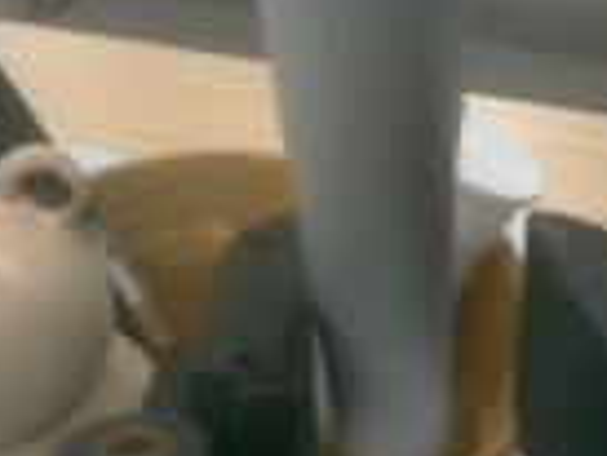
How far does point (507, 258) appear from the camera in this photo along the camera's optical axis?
0.416ft

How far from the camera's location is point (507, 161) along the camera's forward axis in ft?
0.417

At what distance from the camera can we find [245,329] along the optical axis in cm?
7.8

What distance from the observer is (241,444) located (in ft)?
0.232

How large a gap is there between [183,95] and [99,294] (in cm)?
25.3

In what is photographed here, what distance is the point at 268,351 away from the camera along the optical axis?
0.242 ft

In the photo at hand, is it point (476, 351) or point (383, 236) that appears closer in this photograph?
point (383, 236)

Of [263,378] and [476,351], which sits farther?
[476,351]

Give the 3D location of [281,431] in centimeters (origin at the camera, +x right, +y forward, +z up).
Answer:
(-0.2, 7.0, -1.5)

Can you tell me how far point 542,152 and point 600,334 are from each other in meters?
0.260

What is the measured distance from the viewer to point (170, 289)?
0.157 meters

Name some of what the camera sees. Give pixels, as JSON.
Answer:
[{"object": "pale-blue marker", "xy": [361, 99]}]

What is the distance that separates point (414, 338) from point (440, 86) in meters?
0.024

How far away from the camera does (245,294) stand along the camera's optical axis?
8.3 centimetres

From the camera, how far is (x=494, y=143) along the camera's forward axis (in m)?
0.128

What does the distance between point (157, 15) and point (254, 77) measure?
143.4 centimetres

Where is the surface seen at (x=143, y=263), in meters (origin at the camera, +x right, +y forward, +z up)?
(-0.025, 0.154, -0.006)
